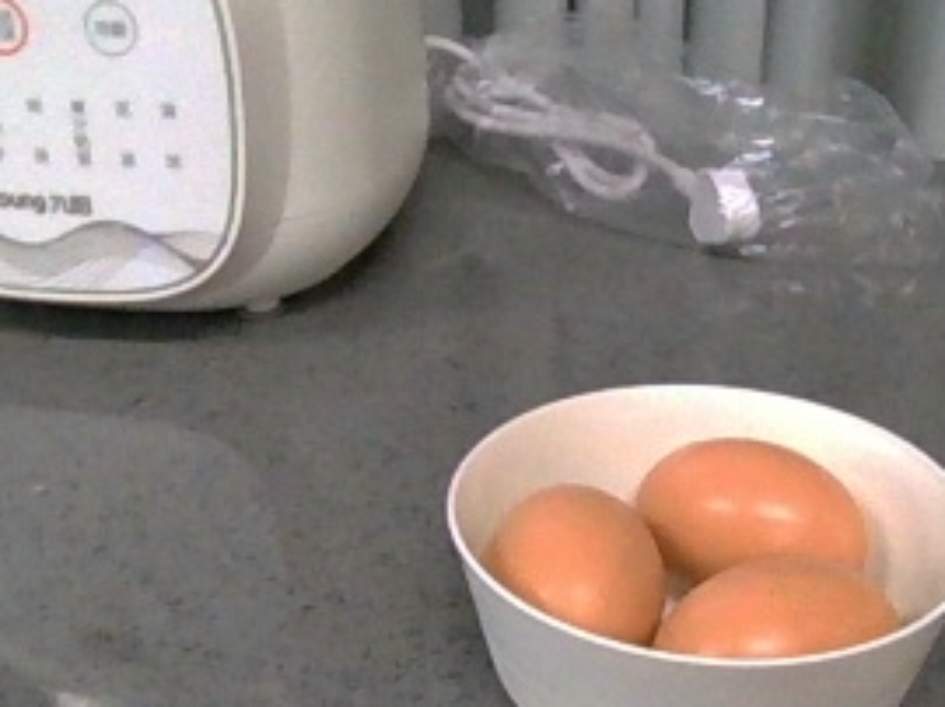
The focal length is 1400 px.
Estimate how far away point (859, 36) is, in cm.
69.2
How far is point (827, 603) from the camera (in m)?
0.290
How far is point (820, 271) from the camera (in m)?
0.567
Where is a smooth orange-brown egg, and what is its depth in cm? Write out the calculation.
Position in the image: (722, 502)
Edges: (646, 514), (852, 496)
Span in pixels = sqrt((852 - 646)^2 + (514 - 496)^2) = 207 px
Real span: about 4.9 cm
Distance = focal length * real span / span in pixels = 1400 * 4.9 / 207 = 33.1 cm
